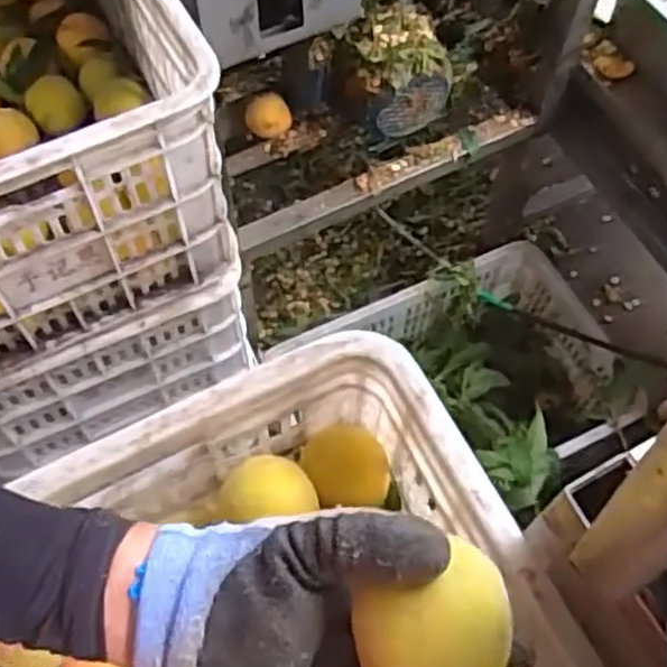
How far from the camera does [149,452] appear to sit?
48.4 cm

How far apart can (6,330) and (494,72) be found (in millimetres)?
924

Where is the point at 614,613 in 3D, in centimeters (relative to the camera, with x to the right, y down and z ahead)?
(13.1, 12.9, 38.9)

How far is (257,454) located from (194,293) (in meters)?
0.32

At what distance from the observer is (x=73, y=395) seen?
2.854 ft

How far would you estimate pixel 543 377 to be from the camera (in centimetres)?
145.9

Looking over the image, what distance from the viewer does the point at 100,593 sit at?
348mm

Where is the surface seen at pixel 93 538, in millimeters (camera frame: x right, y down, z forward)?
(-104, 88, 356)

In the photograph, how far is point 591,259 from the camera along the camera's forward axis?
1.74m

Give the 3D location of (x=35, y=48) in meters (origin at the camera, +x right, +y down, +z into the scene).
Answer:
(-0.335, -0.322, 0.877)

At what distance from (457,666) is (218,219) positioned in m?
0.53

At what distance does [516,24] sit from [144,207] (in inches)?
32.56

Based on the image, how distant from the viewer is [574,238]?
5.985 feet

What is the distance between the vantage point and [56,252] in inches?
26.55

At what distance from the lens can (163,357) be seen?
891 millimetres

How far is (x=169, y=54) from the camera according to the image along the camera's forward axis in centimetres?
67.6

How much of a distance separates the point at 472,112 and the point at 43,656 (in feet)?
3.69
